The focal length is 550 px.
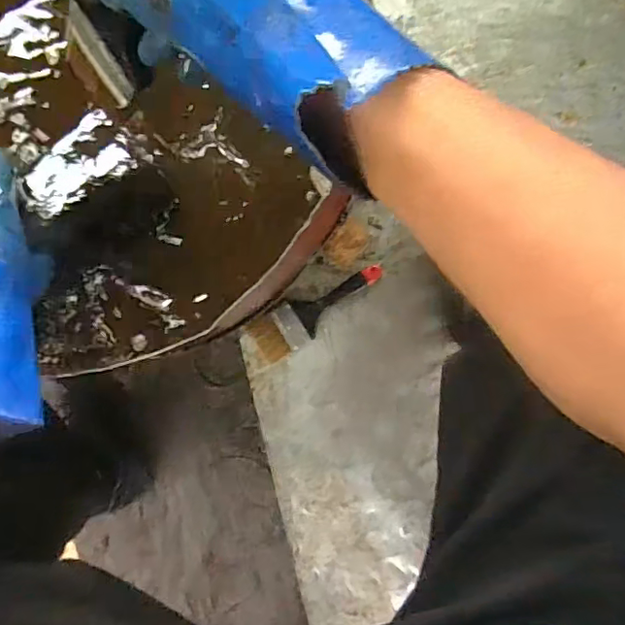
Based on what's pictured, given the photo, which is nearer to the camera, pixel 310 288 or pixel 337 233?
pixel 337 233

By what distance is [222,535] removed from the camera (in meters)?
0.838

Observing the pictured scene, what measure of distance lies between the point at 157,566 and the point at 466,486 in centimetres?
62.0

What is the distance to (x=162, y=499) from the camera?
0.829 meters

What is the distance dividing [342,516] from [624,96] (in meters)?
0.738

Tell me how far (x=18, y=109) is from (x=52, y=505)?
451mm

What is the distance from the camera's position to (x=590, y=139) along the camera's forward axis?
783 millimetres

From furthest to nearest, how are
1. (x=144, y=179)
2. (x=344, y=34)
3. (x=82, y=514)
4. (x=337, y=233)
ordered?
(x=82, y=514) → (x=337, y=233) → (x=144, y=179) → (x=344, y=34)

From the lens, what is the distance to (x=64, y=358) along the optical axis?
0.519m

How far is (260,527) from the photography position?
828 millimetres

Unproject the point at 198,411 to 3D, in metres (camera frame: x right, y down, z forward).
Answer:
(-0.170, 0.148, 0.825)

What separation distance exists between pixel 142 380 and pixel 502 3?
0.750 metres

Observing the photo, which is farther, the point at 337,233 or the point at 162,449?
the point at 162,449

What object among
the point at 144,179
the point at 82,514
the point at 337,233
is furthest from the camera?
the point at 82,514

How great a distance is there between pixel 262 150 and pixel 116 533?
62.5 cm

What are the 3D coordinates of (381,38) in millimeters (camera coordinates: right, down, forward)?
(27, -108, 219)

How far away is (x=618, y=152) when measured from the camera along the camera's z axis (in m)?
0.787

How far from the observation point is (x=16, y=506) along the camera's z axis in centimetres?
64.0

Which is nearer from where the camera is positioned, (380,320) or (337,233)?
(337,233)

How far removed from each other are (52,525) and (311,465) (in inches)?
13.43

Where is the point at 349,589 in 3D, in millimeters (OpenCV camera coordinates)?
(55, 408, 815)

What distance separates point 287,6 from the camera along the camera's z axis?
225 millimetres

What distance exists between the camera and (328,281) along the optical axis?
0.781 meters
